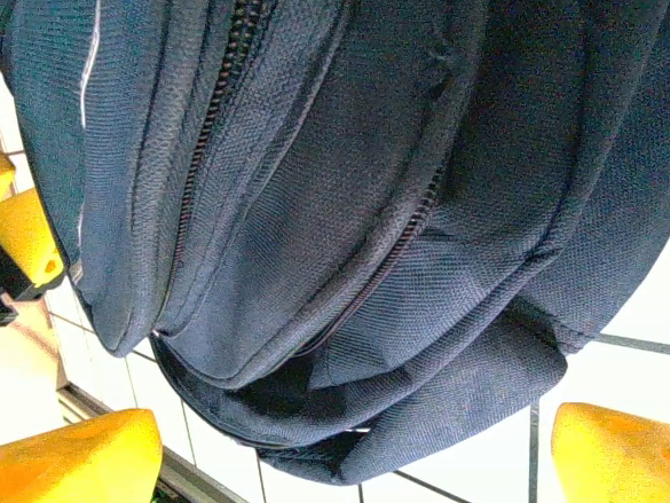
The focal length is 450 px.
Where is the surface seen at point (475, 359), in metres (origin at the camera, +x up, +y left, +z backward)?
(-0.031, -0.041, -0.130)

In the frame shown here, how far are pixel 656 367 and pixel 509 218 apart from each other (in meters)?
0.103

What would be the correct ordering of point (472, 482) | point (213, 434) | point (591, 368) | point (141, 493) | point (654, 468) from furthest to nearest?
point (213, 434) → point (472, 482) → point (591, 368) → point (141, 493) → point (654, 468)

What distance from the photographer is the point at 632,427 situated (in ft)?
0.246

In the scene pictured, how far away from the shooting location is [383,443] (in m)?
0.155

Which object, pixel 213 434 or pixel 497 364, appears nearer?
pixel 497 364

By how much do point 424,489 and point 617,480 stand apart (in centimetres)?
18.4

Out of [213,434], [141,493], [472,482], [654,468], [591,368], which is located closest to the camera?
[654,468]

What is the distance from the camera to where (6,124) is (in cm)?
51.2

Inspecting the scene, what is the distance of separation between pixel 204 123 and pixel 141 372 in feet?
1.332

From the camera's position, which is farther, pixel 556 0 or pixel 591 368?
pixel 591 368

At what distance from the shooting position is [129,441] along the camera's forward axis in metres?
0.082

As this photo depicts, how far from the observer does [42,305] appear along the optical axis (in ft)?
2.085

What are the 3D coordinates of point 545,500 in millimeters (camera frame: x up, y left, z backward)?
(-106, -90, -186)

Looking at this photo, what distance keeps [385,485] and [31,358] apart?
1.982 ft

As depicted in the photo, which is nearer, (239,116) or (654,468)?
(654,468)

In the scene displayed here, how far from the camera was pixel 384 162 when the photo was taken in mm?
95

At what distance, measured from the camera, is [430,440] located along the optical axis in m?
0.151

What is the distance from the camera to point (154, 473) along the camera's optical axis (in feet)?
0.300

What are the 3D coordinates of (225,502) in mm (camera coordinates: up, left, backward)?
(-222, 97, -393)

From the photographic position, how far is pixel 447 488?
0.726 feet

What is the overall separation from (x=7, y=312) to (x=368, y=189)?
0.870 ft

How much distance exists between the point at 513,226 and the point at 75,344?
60.0 centimetres
